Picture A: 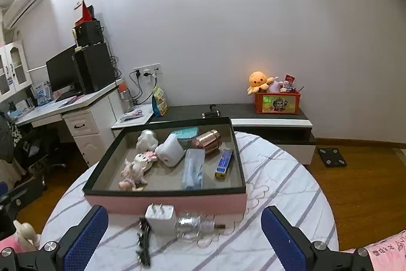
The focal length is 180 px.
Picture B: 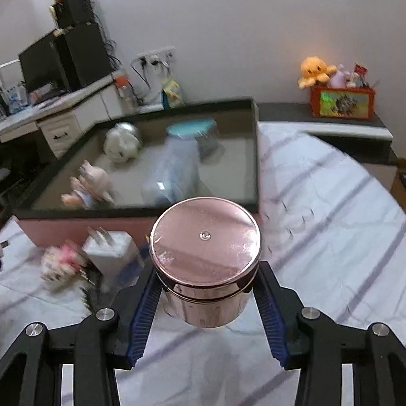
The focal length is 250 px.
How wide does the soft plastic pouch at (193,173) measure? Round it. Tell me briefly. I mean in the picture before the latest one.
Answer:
I'd estimate 0.03 meters.
